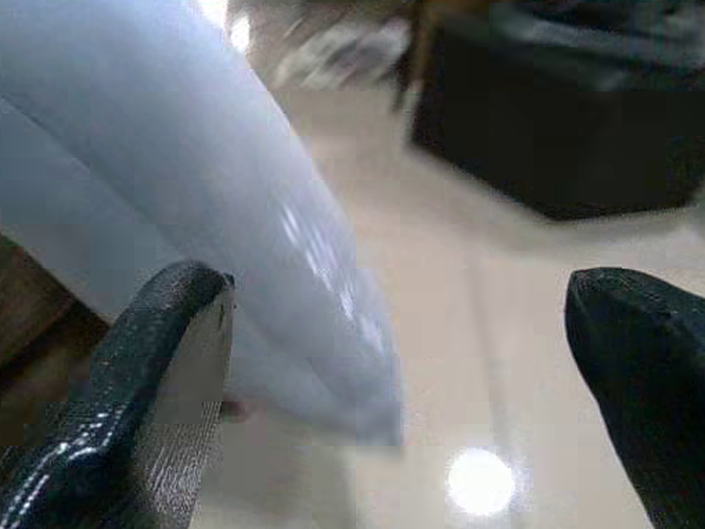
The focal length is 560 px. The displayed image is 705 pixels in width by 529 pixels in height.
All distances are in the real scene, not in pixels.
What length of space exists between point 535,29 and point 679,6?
31.3 cm

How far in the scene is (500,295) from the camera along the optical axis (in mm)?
922

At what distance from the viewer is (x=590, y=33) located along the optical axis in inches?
37.56

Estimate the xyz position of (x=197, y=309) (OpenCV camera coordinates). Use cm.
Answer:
(-2.2, 0.6, 8.1)

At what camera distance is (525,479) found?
0.719m

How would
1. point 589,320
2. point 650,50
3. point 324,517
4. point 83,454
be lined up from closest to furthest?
point 83,454
point 589,320
point 324,517
point 650,50

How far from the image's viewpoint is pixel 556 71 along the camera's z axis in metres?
0.919

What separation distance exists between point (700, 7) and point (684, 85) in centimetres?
23.0

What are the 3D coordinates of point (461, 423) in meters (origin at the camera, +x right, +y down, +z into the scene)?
(0.147, 0.214, 0.764)

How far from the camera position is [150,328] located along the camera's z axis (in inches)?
2.83

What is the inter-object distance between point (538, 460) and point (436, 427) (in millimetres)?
136

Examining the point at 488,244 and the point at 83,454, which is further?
the point at 488,244

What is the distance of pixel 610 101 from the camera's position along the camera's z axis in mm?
893

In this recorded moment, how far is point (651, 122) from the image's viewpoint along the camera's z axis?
3.125 feet

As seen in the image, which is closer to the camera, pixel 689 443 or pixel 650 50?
pixel 689 443

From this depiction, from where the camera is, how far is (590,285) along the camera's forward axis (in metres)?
0.094

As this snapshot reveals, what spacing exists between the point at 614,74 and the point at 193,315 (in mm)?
987

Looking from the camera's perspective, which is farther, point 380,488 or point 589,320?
point 380,488

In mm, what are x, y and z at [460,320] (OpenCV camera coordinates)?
(168, 88, 884)

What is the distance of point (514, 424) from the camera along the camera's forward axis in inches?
30.39

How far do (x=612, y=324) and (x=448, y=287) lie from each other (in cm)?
84.6

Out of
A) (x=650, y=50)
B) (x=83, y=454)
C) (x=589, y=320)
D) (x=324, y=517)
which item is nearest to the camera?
(x=83, y=454)
